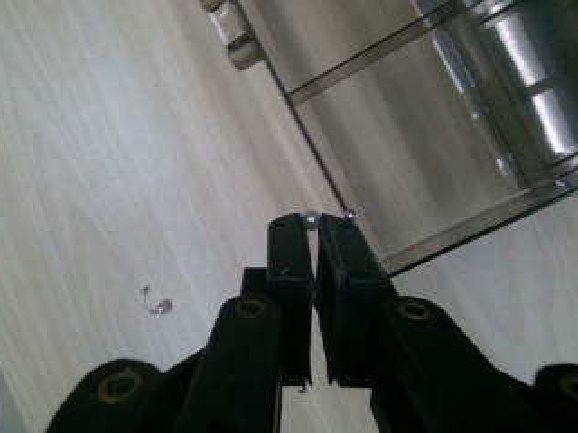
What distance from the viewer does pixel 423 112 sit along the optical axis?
0.606 ft

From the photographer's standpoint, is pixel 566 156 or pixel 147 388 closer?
pixel 147 388

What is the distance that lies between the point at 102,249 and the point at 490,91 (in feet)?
0.65

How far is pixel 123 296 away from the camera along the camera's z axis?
0.19 metres

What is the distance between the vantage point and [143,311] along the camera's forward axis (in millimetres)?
187

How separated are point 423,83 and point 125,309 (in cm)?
17.8

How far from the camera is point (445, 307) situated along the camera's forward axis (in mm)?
186

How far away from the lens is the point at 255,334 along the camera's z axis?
0.06m

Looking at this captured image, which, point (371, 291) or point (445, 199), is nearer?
point (371, 291)

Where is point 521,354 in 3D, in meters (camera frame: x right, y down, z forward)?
(0.107, 0.064, 0.185)

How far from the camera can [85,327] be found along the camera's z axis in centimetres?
18.8

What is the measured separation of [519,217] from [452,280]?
41mm

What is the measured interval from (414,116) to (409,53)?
3.0 centimetres

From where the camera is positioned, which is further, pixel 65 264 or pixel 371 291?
pixel 65 264

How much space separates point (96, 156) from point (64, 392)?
0.12m

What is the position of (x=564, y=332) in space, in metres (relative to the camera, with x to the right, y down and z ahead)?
(0.126, 0.053, 0.184)

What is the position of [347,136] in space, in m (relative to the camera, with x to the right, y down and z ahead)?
(0.027, -0.038, 0.185)

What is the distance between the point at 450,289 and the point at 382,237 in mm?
40

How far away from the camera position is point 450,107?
184mm

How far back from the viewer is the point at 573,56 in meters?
0.18

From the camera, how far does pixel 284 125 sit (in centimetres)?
18.6
